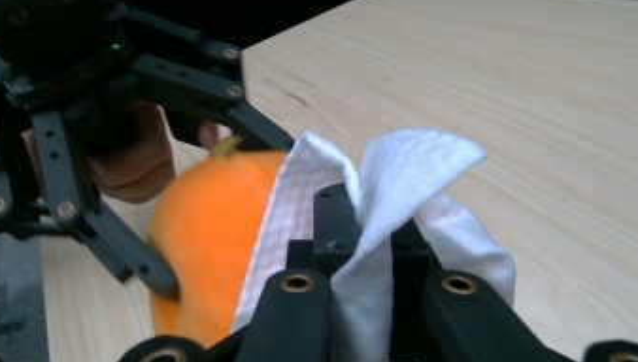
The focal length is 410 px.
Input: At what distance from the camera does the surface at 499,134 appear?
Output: 30.9 cm
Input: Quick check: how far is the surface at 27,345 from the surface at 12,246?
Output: 52.1 cm
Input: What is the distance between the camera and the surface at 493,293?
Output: 6.6 cm
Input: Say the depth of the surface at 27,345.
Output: 110.1 cm
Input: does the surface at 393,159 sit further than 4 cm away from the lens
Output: yes
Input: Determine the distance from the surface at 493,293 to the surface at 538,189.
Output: 22.5 cm
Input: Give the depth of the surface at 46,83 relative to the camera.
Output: 15.0 cm
